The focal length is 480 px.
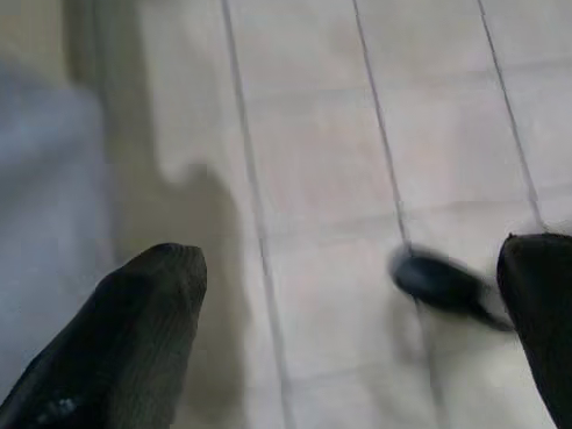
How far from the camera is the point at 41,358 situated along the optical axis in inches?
2.56

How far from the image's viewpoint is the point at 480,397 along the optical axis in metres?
0.566

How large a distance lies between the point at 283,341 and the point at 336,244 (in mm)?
141

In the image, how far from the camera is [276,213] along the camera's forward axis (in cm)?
62.3

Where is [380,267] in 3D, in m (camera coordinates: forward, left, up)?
(0.605, -0.125, -0.070)

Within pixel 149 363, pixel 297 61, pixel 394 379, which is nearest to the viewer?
pixel 149 363

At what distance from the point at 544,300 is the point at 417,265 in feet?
1.780

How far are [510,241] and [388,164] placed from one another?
0.546m

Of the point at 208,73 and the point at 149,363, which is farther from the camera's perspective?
the point at 208,73

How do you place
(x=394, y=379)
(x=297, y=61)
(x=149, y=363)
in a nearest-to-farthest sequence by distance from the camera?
(x=149, y=363), (x=394, y=379), (x=297, y=61)

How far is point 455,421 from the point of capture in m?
0.561

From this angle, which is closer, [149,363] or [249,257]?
[149,363]

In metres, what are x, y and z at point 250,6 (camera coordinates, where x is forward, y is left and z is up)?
(0.706, 0.053, 0.313)

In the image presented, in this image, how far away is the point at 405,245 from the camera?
0.610 metres

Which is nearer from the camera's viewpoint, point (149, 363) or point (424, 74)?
point (149, 363)

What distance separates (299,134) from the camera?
0.646m

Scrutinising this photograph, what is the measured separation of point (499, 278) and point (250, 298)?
51.9cm

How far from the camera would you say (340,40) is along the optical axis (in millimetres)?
679

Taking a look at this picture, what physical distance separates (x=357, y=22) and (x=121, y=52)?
1.184 ft

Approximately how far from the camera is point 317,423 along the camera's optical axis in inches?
22.22

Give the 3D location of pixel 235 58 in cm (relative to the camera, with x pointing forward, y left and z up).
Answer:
(68.2, 7.3, 22.6)

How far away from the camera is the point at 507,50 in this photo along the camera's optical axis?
0.677m

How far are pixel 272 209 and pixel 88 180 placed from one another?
0.333 metres
